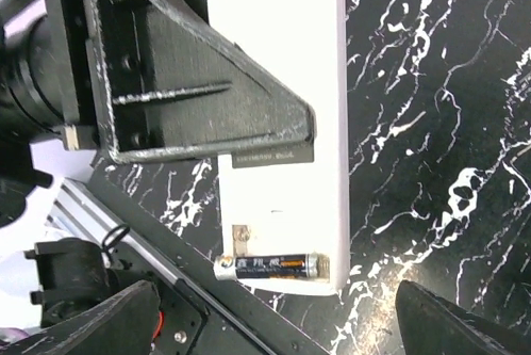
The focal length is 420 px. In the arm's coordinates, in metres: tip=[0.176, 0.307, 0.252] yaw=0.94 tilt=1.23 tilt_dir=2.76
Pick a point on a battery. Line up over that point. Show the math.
Battery: at (301, 264)
Going straight down, the gripper lands at: (306, 300)
Gap right in the picture ≈ 0.003 m
Gap up in the picture ≈ 0.012 m
Picture right, in the arm's axes = (cos(yaw), sin(yaw)) = (cos(0.94), sin(0.94)) = (0.590, 0.808)
Picture up, in the arm's axes = (-sin(yaw), cos(yaw)) = (-0.808, 0.590)
Move = gap right × picture right + gap up × picture up = 0.003 × (0.590, 0.808) + 0.012 × (-0.808, 0.590) = (-0.008, 0.010) m
Goal = tip + move = (0.176, 0.307) + (-0.008, 0.010) = (0.168, 0.317) m
Distance to move = √((-0.008)² + 0.010²) = 0.013 m
Lined up already (within 0.02 m)? 0.013 < 0.02, so yes
